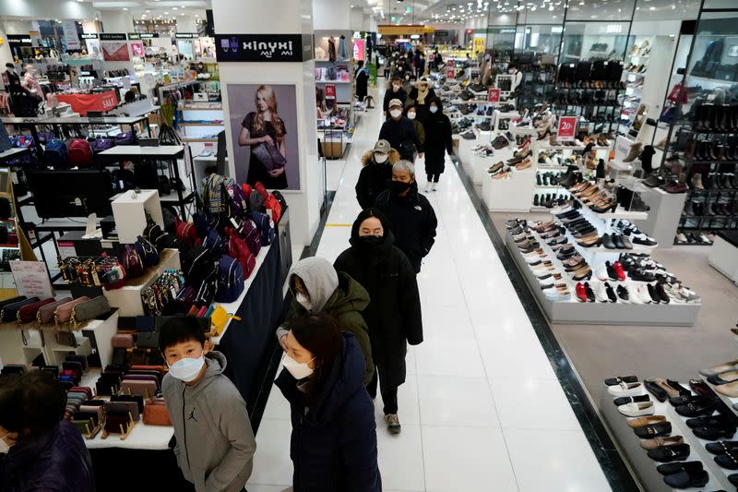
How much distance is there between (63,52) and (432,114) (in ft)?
85.1

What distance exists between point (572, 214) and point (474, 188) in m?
3.72

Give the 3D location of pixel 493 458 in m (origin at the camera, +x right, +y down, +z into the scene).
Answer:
(0.89, 1.52, 3.45)

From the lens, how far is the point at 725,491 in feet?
9.50

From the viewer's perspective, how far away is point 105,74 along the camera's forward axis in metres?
18.1

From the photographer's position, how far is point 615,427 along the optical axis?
3666 mm

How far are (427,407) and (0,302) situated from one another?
3141 mm

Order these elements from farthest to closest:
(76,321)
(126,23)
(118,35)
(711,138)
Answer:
(126,23), (118,35), (711,138), (76,321)

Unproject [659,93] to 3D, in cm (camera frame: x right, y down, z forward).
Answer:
(648, -340, 1076)

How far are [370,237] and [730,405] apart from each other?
7.42 ft

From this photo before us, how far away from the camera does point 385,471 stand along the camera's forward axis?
3326 millimetres

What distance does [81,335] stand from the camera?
3.21 meters

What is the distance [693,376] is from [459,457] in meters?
2.52

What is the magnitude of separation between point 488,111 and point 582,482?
11938 mm

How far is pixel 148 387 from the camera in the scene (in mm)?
2850

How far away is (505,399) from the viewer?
4.02 metres

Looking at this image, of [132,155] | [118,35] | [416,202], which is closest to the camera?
[416,202]

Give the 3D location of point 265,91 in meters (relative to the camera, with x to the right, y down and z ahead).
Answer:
(-1.26, -1.87, 5.86)

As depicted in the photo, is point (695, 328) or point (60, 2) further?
point (60, 2)

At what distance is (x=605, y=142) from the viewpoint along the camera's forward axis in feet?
31.1

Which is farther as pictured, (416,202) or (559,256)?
(559,256)

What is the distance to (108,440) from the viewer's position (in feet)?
8.52
